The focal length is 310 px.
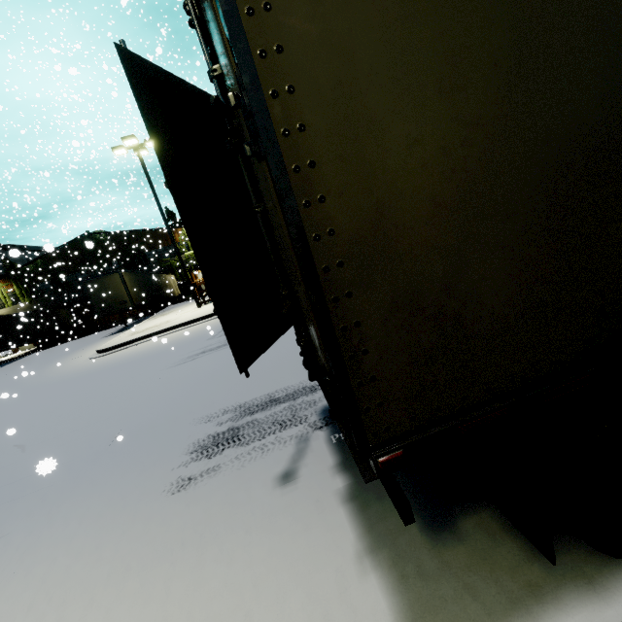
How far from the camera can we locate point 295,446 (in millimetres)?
3576

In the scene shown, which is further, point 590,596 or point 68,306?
point 68,306

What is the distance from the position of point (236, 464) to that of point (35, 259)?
42.6m

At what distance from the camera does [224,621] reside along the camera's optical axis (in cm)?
204

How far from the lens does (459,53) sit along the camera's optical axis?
1.10 meters

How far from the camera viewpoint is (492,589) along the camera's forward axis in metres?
1.77

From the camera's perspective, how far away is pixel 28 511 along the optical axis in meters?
3.94

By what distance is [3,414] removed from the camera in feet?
30.6

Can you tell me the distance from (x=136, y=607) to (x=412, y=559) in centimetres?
205

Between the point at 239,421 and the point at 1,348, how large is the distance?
103 ft

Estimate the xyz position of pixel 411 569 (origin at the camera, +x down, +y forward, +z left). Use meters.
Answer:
(1.66, 2.01, -0.65)

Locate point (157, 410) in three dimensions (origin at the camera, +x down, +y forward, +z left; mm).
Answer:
(1897, 5922, 2915)

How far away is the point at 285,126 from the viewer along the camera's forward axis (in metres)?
1.05

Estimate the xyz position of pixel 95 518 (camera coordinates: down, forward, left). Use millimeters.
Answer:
(2282, 3420, 2367)

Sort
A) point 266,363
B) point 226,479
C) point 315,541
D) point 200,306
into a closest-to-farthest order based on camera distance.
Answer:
point 315,541 → point 226,479 → point 266,363 → point 200,306

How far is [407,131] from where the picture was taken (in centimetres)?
112

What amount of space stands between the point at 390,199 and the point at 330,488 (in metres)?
2.63

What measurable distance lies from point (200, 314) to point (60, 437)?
34.3ft

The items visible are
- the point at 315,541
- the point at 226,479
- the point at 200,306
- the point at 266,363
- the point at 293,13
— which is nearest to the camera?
the point at 293,13

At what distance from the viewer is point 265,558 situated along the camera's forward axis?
7.77ft

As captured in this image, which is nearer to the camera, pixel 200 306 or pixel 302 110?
pixel 302 110

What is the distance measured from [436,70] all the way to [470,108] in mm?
182

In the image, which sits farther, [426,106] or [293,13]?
[426,106]
